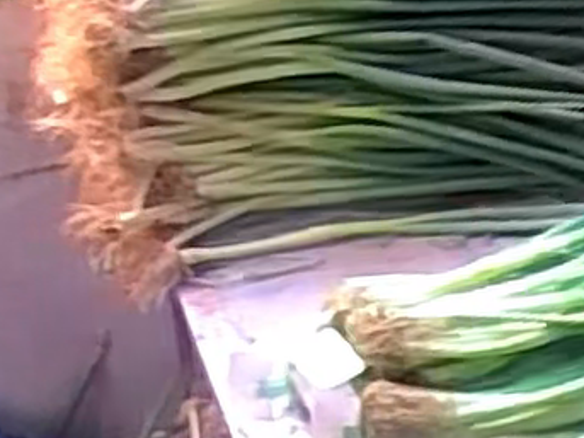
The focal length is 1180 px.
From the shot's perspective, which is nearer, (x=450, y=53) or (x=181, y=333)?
(x=450, y=53)

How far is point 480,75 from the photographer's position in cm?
119.7

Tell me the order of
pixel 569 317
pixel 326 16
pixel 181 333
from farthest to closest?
pixel 181 333 → pixel 326 16 → pixel 569 317

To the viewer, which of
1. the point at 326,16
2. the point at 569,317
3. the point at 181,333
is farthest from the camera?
the point at 181,333

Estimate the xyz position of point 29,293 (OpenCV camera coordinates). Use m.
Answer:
(-0.309, 0.088, 1.447)

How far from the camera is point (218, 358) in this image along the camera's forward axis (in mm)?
1054

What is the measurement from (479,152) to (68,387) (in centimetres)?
63.6

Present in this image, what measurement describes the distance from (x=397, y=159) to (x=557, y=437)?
1.379 feet

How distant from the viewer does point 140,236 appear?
3.915ft

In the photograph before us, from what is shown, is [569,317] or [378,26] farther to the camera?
[378,26]

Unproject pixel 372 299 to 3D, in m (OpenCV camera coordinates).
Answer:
(0.066, 0.066, 0.971)

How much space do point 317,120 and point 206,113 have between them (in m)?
0.11

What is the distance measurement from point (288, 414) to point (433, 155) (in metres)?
0.35

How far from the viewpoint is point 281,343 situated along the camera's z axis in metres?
1.09

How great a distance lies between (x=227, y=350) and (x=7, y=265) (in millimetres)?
460

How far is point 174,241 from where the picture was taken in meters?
1.21

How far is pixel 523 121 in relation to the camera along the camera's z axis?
1.20 meters

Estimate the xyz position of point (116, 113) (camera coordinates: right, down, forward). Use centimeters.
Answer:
(-17.3, -10.5, 118.8)

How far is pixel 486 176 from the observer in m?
1.23

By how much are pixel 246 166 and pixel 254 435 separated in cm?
32.1

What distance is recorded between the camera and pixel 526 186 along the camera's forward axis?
1.22 metres

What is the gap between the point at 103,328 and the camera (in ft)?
4.87
